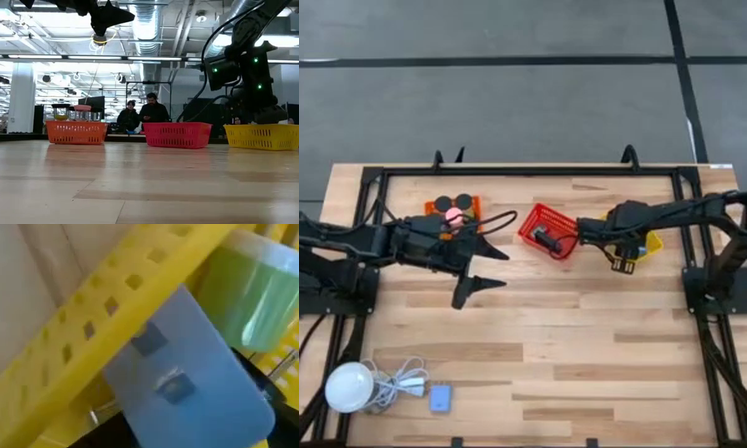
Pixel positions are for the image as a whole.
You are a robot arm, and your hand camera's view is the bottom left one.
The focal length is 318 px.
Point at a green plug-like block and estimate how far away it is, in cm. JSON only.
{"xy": [261, 289], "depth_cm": 9.7}
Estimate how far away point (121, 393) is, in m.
0.077
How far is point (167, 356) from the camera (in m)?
0.076
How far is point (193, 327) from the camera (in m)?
0.075
